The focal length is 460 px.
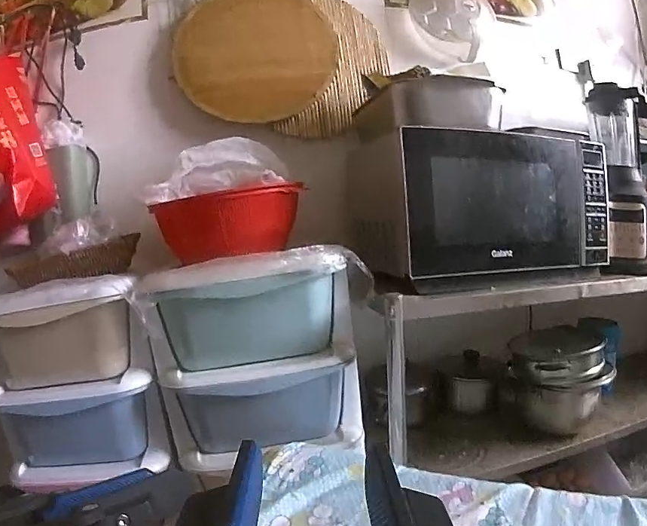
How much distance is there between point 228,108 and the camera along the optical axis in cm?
98.1

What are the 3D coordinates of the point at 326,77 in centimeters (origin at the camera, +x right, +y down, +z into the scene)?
(0.9, -43.3, 101.8)

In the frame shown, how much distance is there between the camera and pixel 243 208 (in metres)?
0.735

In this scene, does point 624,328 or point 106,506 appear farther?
point 624,328

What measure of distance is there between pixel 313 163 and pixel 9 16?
916 mm

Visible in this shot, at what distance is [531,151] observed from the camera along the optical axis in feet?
2.582

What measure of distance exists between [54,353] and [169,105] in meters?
0.603

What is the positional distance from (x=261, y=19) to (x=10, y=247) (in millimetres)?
785

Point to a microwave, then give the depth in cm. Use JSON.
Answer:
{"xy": [496, 201], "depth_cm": 77.9}

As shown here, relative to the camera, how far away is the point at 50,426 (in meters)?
0.691

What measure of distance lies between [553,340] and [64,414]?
3.330ft

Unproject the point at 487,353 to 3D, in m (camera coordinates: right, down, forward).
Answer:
(0.435, 0.228, 1.152)

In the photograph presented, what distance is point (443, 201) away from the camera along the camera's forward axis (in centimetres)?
75.5

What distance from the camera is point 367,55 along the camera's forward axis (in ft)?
3.440

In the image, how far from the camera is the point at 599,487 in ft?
2.812

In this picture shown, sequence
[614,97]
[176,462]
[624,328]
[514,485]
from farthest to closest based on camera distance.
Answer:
1. [624,328]
2. [614,97]
3. [176,462]
4. [514,485]

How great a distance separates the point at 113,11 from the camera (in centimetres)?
93.9
